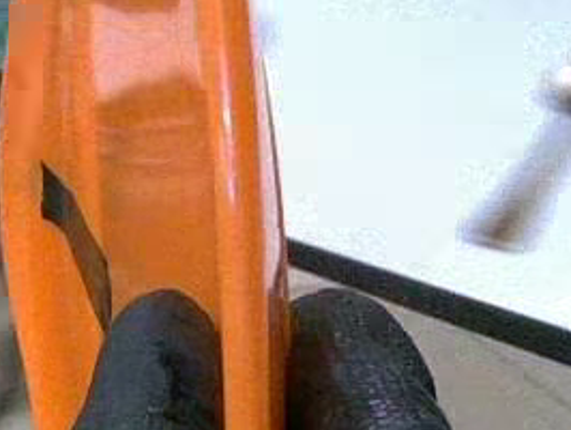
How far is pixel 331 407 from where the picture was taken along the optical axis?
7.1 centimetres

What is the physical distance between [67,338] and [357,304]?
12.4cm

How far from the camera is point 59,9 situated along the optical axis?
0.18 metres

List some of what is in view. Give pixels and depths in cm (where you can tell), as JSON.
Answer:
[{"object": "spoon", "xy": [546, 155], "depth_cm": 41.5}, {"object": "orange plate", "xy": [136, 110]}]

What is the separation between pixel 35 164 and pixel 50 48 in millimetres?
29

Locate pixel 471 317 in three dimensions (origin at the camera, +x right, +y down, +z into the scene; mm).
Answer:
(67, 38, 331)

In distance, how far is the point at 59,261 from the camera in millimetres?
197

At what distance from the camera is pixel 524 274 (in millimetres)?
339

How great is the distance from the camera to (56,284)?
0.649ft

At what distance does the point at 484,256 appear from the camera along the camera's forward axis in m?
0.35

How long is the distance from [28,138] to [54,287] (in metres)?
0.04

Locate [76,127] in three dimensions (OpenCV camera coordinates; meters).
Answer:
(-0.045, -0.018, 0.183)

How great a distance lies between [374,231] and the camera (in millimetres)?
376

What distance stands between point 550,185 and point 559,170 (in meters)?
0.01

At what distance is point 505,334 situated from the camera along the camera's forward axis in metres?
0.32
